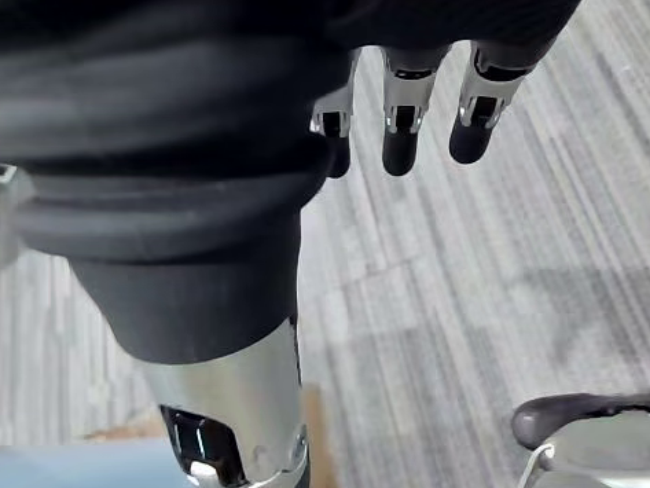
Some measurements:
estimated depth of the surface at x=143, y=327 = 63 mm
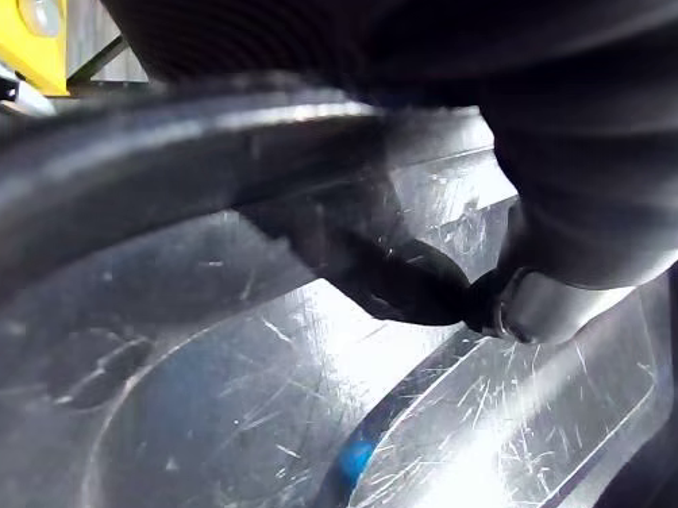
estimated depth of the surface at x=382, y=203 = 96 mm
